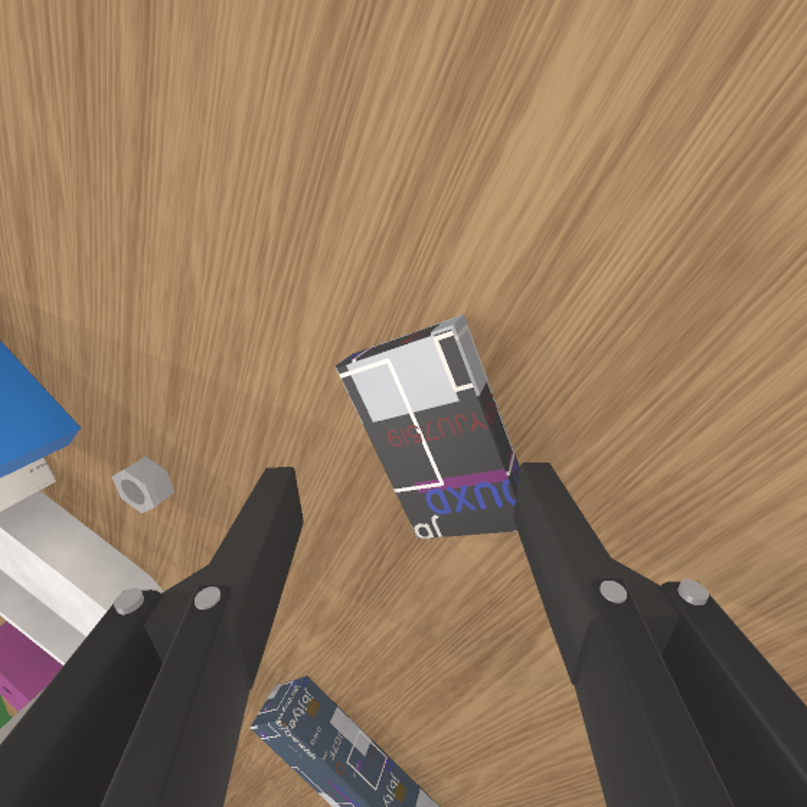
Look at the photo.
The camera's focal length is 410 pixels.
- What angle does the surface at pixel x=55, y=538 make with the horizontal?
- 90°
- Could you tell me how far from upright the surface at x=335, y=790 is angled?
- 90°
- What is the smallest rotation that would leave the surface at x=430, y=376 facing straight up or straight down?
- 0°
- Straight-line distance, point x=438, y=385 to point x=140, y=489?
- 200mm
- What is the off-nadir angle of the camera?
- 33°
